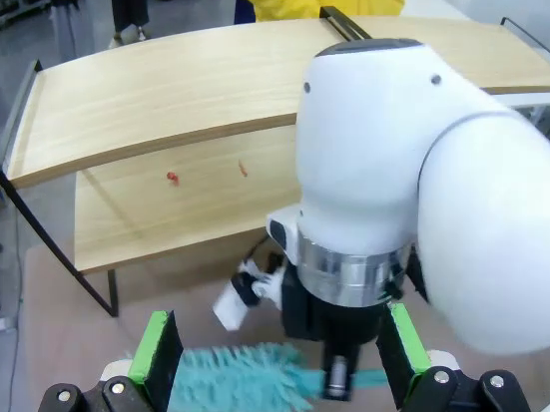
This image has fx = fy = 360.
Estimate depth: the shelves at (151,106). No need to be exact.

13 inches

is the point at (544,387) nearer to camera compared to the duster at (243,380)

no

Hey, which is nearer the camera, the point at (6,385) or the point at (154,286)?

the point at (154,286)

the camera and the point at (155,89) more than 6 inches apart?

yes

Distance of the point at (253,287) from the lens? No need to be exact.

13 inches

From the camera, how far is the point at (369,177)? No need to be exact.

8 inches

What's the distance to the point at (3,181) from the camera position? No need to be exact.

10 inches

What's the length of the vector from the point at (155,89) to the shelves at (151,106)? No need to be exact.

1 inch

